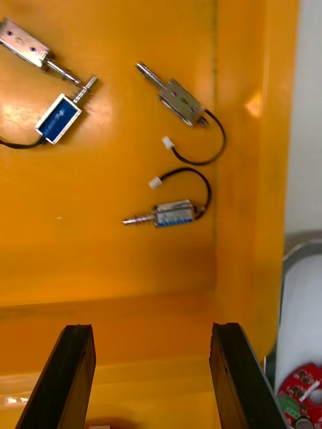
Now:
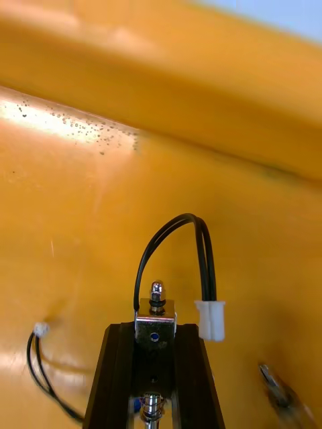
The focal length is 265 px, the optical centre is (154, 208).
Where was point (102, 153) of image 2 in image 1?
out of view
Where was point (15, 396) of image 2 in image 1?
out of view
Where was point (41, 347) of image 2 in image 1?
out of view
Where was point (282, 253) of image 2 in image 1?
out of view
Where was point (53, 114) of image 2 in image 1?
out of view
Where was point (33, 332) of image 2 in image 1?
out of view
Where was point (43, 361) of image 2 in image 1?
out of view
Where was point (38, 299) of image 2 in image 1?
out of view
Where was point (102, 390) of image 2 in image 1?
on the gripper
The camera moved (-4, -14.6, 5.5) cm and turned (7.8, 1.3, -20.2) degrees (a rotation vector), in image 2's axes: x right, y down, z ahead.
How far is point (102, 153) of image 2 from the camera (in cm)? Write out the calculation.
In image 1: out of view, so can't triangulate
Estimated depth ≈ 12.2 cm
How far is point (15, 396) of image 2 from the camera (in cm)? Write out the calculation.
In image 1: out of view, so can't triangulate
Estimated depth ≈ 13.8 cm
